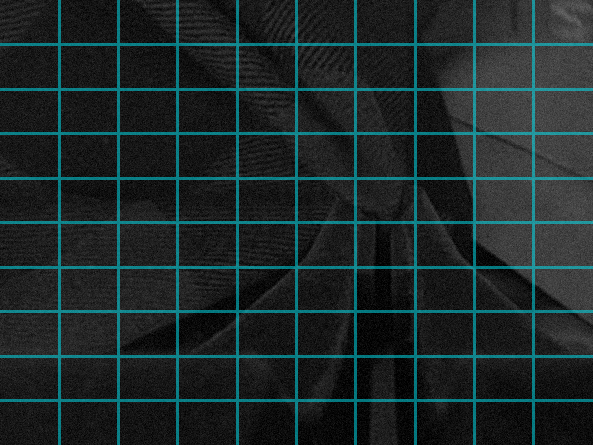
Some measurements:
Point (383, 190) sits 135 millimeters from the camera.
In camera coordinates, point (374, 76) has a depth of 137 millimeters.
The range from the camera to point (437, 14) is 209 millimeters.
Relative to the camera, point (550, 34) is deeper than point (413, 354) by 123 millimeters.
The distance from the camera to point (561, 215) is 168 millimeters.
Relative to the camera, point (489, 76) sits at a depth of 182 millimeters.
